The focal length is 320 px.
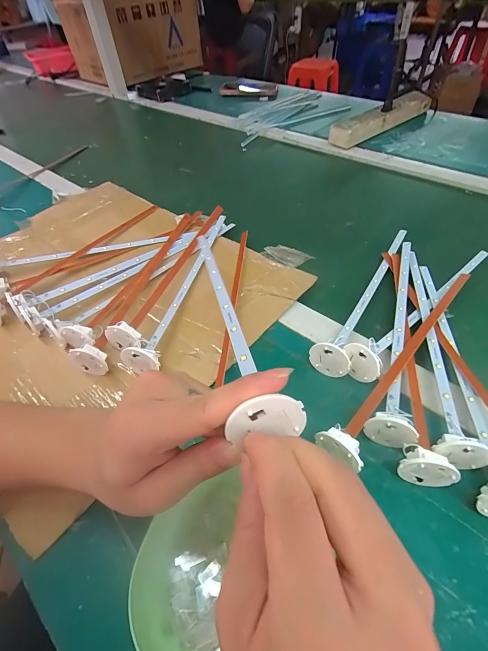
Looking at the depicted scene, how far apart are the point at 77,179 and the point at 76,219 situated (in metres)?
0.199

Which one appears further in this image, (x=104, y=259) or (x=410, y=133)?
(x=410, y=133)

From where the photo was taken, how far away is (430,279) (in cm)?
40.4

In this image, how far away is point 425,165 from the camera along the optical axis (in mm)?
600

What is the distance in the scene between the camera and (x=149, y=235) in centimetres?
48.5

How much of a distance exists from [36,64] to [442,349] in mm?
1932

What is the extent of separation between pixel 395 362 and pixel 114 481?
25.4 centimetres

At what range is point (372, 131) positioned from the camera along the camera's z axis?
0.677 meters

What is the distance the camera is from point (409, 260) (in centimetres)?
41.9

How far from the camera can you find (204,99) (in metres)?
0.985

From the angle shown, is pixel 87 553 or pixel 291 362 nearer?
pixel 87 553

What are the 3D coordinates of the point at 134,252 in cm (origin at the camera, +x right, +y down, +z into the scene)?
(-15.6, -10.4, 46.2)

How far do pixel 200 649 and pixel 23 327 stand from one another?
0.361m

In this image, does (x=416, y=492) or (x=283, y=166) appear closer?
(x=416, y=492)

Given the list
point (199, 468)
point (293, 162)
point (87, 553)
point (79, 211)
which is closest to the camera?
point (199, 468)

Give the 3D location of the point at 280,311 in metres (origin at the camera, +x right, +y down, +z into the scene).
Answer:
(0.042, -0.016, 0.370)

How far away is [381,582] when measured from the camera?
3.97 inches

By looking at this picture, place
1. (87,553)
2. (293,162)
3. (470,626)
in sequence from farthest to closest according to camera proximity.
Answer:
(293,162) > (87,553) > (470,626)

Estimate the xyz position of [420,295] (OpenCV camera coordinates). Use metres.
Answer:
(0.206, -0.035, 0.378)

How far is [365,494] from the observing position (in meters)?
0.118

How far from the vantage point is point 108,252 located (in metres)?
0.463

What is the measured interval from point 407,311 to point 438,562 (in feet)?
0.749

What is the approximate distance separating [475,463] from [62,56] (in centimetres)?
182.9
